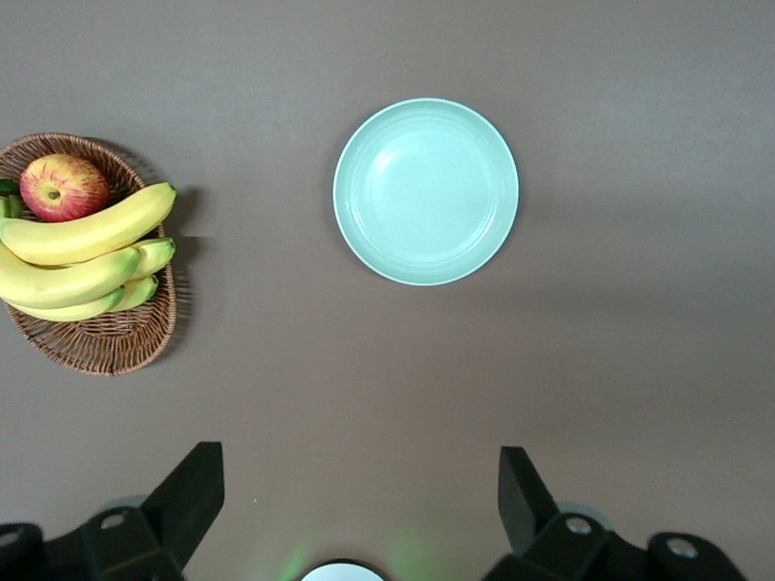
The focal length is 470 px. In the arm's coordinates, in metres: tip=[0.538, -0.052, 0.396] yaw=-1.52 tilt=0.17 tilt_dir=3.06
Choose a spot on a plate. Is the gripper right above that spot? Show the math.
Plate: at (426, 182)
Spot straight below the gripper: (389, 264)
Gap right in the picture ≈ 0.044 m
Gap up in the picture ≈ 0.091 m
Picture right, in the arm's axes = (cos(yaw), sin(yaw)) = (cos(-1.52), sin(-1.52)) = (0.051, -0.999)
Picture up, in the arm's axes = (-sin(yaw), cos(yaw)) = (0.999, 0.051)
Move = gap right × picture right + gap up × picture up = 0.044 × (0.051, -0.999) + 0.091 × (0.999, 0.051) = (0.093, -0.039) m
Goal = tip + move = (0.538, -0.052) + (0.093, -0.039) = (0.631, -0.091) m
Length of the move = √(0.093² + (-0.039)²) = 0.101 m
Lined up (within 0.02 m)? 0.101 ≥ 0.02, so no
